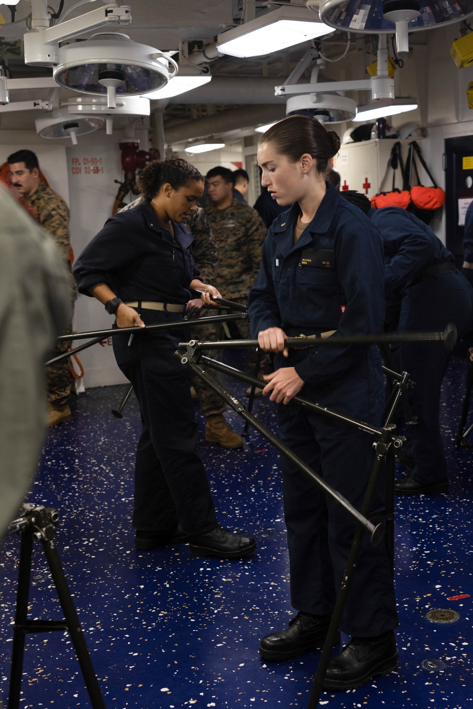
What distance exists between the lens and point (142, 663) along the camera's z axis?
7.69 feet

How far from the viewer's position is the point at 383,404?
225 cm

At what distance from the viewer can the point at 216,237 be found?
5.89 metres

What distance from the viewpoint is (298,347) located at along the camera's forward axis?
7.19 feet

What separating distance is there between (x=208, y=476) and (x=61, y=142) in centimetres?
361

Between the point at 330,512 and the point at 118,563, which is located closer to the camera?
the point at 330,512

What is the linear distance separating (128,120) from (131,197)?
2.29 feet

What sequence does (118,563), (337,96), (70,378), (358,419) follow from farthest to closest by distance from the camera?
(70,378) > (337,96) > (118,563) > (358,419)

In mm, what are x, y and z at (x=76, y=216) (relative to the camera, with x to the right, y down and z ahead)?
(-1483, -1277, 6531)

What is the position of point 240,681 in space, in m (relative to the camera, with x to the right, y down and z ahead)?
(0.01, 1.03, 2.21)

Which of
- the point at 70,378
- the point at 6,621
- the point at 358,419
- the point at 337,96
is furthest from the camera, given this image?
the point at 70,378

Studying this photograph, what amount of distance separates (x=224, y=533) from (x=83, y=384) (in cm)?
379

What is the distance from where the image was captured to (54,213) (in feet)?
18.2

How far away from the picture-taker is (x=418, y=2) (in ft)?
7.93

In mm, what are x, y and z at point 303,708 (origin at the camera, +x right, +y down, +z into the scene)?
(198, 1039, 2070)

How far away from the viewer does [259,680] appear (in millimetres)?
2217

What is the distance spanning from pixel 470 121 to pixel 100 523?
5.44 m

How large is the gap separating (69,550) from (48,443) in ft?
6.22

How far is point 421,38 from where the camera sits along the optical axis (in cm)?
739

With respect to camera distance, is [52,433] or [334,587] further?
[52,433]

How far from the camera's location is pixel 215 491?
3.95m

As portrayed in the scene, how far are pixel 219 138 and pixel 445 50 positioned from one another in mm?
4728
